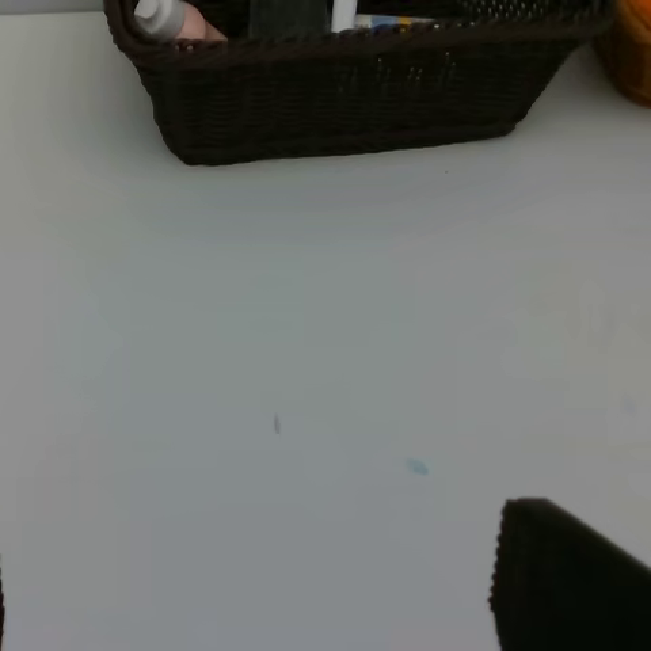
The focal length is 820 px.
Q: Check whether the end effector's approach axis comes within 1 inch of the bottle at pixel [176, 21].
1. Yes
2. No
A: 2
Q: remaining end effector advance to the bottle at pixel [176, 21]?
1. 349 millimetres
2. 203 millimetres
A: 1
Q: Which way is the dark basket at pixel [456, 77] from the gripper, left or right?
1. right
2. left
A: 1
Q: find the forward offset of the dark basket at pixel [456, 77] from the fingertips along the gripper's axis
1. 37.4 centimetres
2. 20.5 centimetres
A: 1
